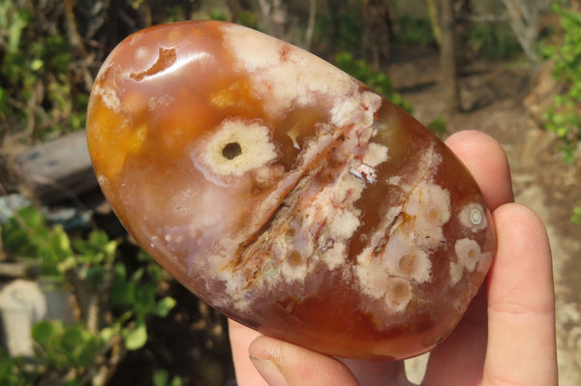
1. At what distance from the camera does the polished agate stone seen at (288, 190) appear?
21.5 cm
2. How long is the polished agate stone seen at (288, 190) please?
11.5 cm
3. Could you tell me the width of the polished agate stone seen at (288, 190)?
7.0 cm
